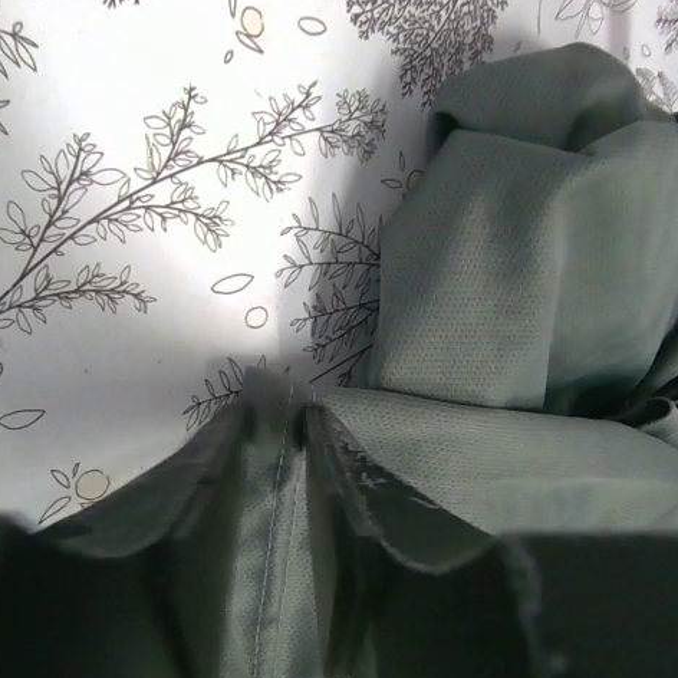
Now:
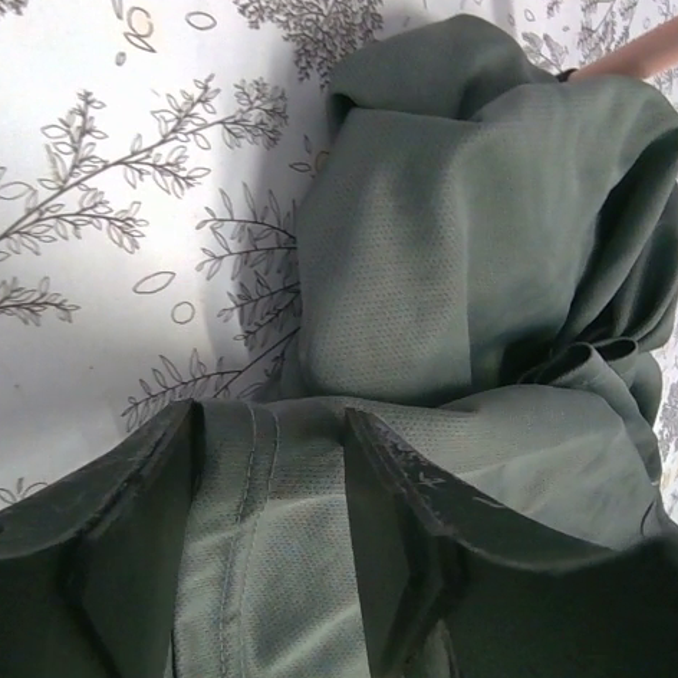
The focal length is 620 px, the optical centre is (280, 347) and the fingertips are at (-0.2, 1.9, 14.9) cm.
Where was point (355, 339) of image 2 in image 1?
[429, 366]
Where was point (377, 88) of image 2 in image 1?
[483, 110]
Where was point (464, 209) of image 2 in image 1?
[562, 244]
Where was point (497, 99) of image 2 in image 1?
[612, 134]
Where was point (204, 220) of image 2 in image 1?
[289, 226]
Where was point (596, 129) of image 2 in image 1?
out of view
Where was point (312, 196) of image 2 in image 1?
[401, 214]
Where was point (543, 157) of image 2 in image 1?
[653, 199]
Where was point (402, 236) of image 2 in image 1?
[493, 266]
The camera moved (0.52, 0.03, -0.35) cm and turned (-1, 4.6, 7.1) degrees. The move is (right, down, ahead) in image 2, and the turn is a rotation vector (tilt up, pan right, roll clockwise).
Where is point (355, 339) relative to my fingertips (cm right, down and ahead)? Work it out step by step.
In image 1: (429, 366)
Lens distortion: small
Corrected for the turn = (429, 366) rotated by (1, -4.6, -7.1) degrees = (378, 340)
Shift in x = 378 - 355 = 23 px
Pixels from centre = 378 - 280 = 98 px
Depth = (focal length · move right - pixels from centre · move ahead) / shift = (620 · 0.52 - 98 · (-0.35)) / 23 = (322.4 - (-34.3)) / 23 = 356.7 / 23 = 15.5 cm
Right of the camera = (x - centre x) · depth / focal length = (355 - 280) · 15.5 / 620 = 1.9 cm
Down from the camera = (y - centre y) · depth / focal length = (339 - 347) · 15.5 / 620 = -0.2 cm
From the fingertips = (right, down, depth) - fingertips = (1.9, -0.2, 15.5) - (-0.2, 1.9, 14.9) = (2.1, -2.1, 0.6) cm
If I closed now, would that point be between the fingertips? no
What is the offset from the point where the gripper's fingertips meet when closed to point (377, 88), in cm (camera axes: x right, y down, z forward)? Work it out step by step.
In image 1: (483, 110)
Lens distortion: small
Corrected for the turn = (483, 110) rotated by (1, -4.6, -7.1) degrees = (400, 83)
Shift in x = 400 - 377 = 23 px
Pixels from centre = 400 - 280 = 120 px
Depth = (focal length · move right - pixels from centre · move ahead) / shift = (620 · 0.52 - 120 · (-0.35)) / 23 = (322.4 - (-42)) / 23 = 364.4 / 23 = 15.8 cm
Right of the camera = (x - centre x) · depth / focal length = (377 - 280) · 15.8 / 620 = 2.5 cm
Down from the camera = (y - centre y) · depth / focal length = (88 - 347) · 15.8 / 620 = -6.6 cm
From the fingertips = (right, down, depth) - fingertips = (2.5, -6.6, 15.8) - (-0.2, 1.9, 14.9) = (2.7, -8.5, 0.9) cm
If I closed now, would that point be between the fingertips? no
